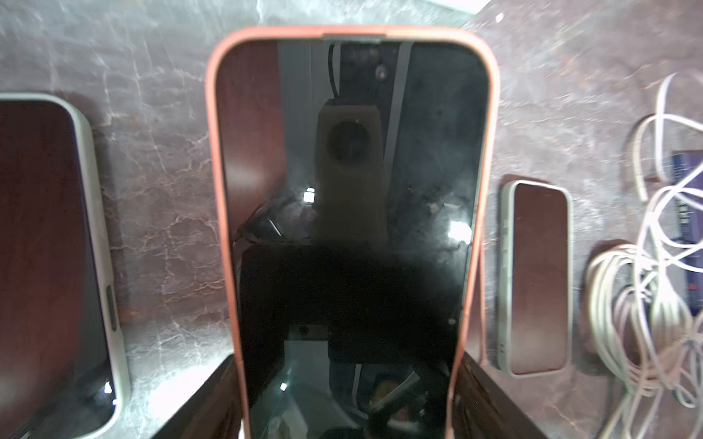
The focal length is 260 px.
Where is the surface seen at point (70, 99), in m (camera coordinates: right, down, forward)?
(-0.144, -0.058, 0.129)

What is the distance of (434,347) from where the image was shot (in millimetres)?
85

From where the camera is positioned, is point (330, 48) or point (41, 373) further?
point (41, 373)

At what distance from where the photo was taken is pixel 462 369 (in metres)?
0.083

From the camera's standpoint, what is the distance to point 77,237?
0.120m

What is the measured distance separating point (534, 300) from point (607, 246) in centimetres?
12.5

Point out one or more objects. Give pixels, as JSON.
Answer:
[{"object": "pink phone", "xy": [347, 167]}]

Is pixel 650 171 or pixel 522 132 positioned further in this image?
pixel 650 171

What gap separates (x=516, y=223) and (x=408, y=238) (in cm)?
19.0

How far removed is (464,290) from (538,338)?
207 millimetres

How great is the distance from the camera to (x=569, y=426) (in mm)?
239

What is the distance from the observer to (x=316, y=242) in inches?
3.13

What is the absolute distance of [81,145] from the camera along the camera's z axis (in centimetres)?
12.0

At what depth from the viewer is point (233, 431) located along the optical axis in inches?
3.29

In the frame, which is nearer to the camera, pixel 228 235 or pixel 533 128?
pixel 228 235

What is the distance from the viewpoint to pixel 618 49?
30.4 centimetres

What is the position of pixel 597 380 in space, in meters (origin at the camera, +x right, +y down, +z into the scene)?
(0.236, 0.145, 0.256)
